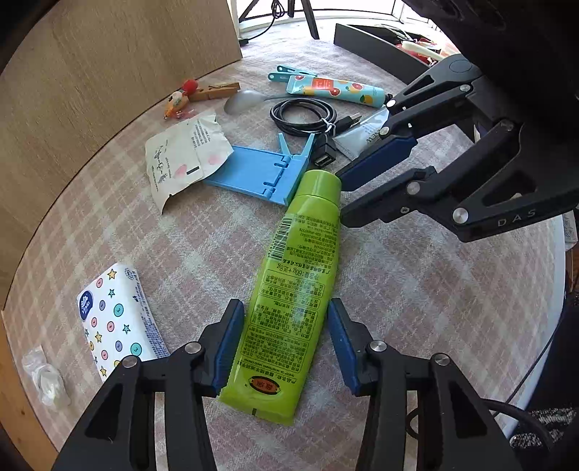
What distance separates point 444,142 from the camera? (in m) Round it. Estimated at 0.18 m.
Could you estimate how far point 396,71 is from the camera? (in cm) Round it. Close to 22 cm.
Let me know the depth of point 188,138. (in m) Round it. Around 0.15 m.
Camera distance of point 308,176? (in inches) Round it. It's 5 in away.
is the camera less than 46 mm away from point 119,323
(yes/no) No
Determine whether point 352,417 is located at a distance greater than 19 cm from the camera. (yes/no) No
